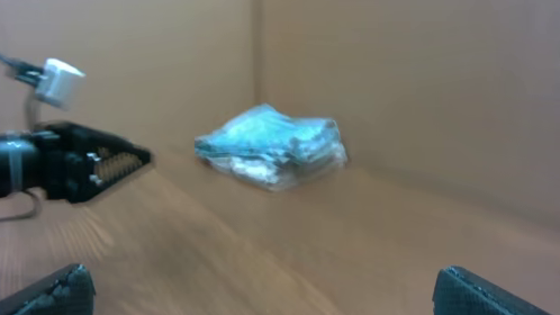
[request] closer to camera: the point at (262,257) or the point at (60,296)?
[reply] The point at (60,296)
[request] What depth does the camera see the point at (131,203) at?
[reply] 670 mm
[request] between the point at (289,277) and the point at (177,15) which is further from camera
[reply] The point at (177,15)
